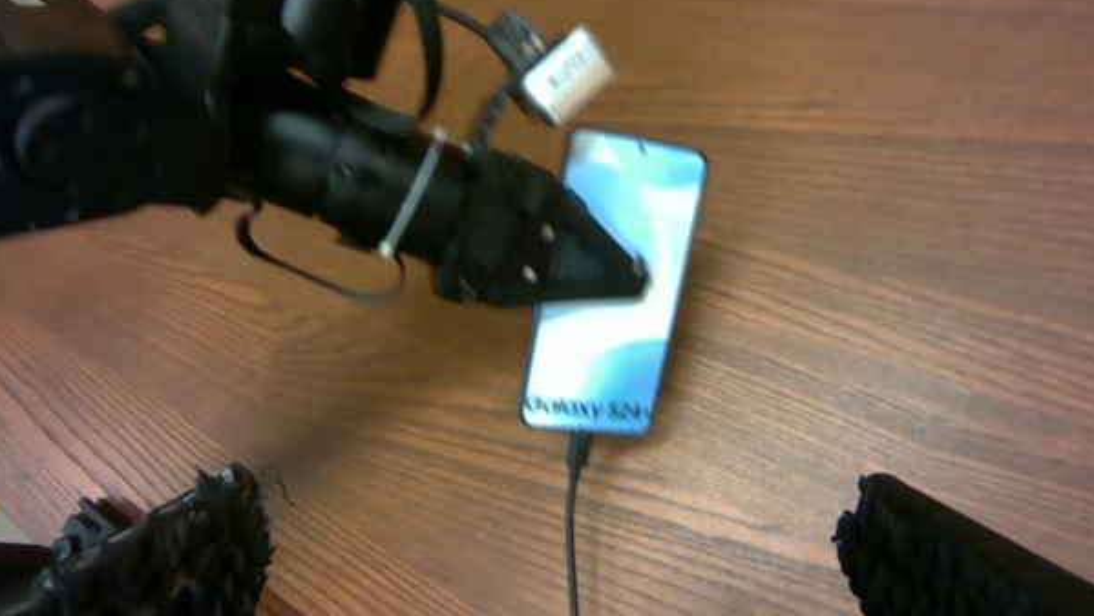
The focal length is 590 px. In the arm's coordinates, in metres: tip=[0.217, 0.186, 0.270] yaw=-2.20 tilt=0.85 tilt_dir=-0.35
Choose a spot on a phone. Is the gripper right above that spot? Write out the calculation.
Phone: at (601, 340)
Spot straight below the gripper: (713, 518)
Error right in the picture: about -0.041 m
Error up in the picture: about 0.082 m
Picture right, in the arm's axes = (cos(yaw), sin(yaw)) = (cos(-2.20), sin(-2.20)) = (-0.589, -0.808)
Picture up, in the arm's axes = (-sin(yaw), cos(yaw)) = (0.808, -0.589)
Move = error right * picture right + error up * picture up = -0.041 * (-0.589, -0.808) + 0.082 * (0.808, -0.589) = (0.090, -0.015) m
Goal = tip + move = (0.217, 0.186) + (0.090, -0.015) = (0.307, 0.171) m
Distance to move = sqrt(0.090^2 + (-0.015)^2) = 0.091 m
Lined up (within 0.02 m)? 0.091 >= 0.02, so no
